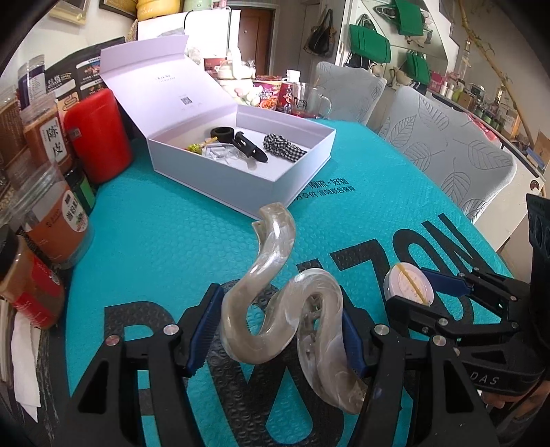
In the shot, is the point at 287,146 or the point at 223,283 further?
the point at 287,146

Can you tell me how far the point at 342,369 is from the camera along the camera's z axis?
0.086 metres

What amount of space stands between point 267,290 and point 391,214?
0.214m

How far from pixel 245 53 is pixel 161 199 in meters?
4.017

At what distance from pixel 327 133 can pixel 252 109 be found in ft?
0.537

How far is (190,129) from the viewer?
1.036ft

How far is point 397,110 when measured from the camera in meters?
0.489

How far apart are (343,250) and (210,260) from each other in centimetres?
13.9

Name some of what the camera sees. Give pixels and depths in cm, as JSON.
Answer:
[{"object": "black-and-white checked fabric scrunchie", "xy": [284, 146], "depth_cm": 32.3}]

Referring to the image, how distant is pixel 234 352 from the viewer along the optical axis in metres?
0.077

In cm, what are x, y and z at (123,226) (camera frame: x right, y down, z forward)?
(-18.6, -0.8, 21.3)

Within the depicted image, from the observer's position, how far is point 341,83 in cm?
74.7

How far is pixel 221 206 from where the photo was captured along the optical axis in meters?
0.248

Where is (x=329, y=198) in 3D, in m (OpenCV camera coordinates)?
(0.077, -0.047, 0.279)

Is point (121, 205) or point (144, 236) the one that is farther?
point (121, 205)

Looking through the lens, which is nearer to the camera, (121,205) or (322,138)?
(121,205)

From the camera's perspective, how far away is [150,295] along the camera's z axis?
0.163 metres

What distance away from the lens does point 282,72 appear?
274.4 centimetres
